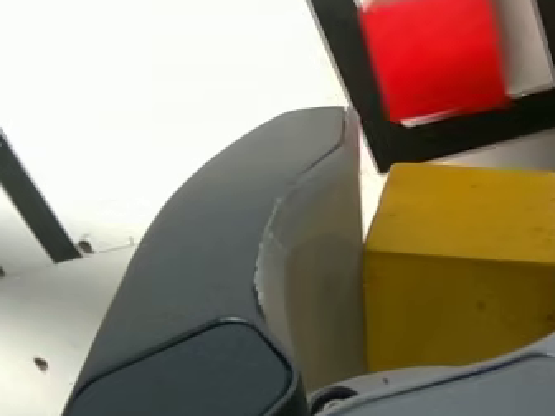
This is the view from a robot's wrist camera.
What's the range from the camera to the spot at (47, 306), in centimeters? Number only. 38.1
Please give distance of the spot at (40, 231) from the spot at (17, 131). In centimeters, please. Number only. 5.8
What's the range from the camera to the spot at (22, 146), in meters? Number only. 0.326
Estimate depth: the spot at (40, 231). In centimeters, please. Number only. 35.3
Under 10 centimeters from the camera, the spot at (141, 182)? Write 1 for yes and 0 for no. 0
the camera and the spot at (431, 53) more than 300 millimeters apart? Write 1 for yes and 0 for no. 0
